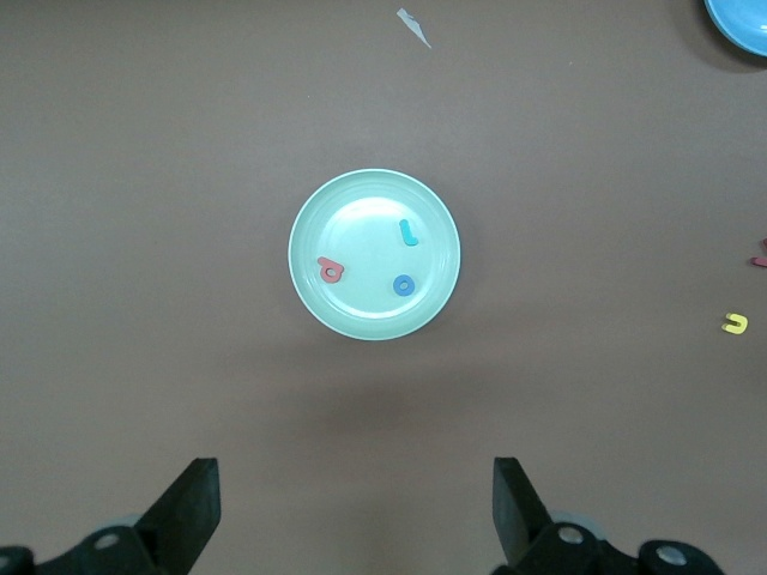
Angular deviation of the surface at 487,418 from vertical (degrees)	90 deg
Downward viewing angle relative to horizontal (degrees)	83 deg
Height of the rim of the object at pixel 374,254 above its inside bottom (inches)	0.8 in
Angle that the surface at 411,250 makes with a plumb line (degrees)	88 deg
